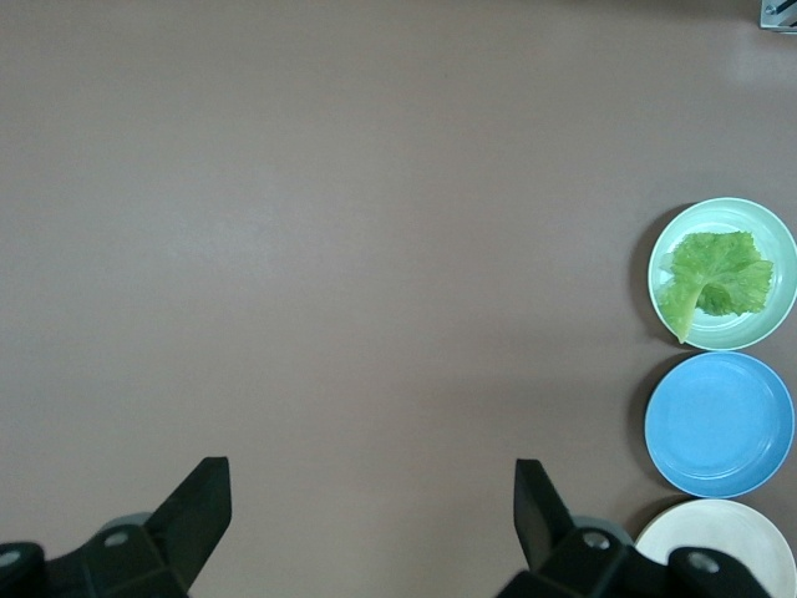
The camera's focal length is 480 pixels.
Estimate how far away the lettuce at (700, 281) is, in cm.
62.4
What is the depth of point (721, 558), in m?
0.096
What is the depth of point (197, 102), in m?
0.631
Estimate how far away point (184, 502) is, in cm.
12.4
